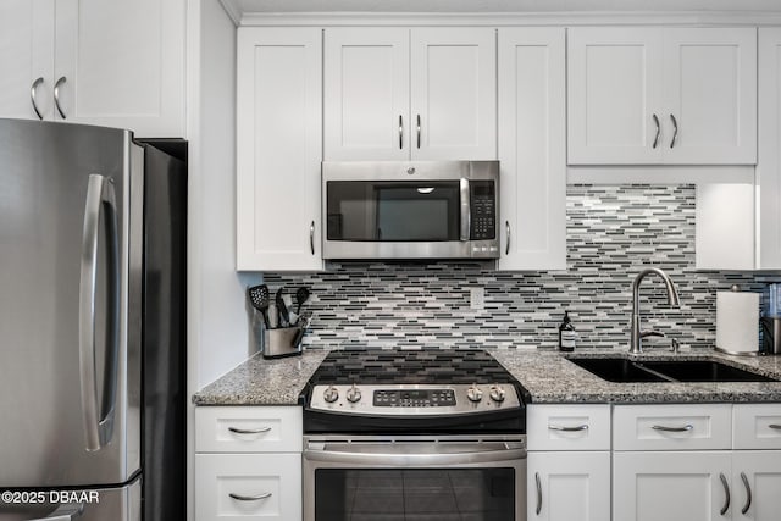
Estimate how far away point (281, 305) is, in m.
2.230
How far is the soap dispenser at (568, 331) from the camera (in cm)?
233.2
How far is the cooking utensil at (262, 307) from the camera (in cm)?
214.5
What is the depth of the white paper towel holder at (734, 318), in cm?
221.5
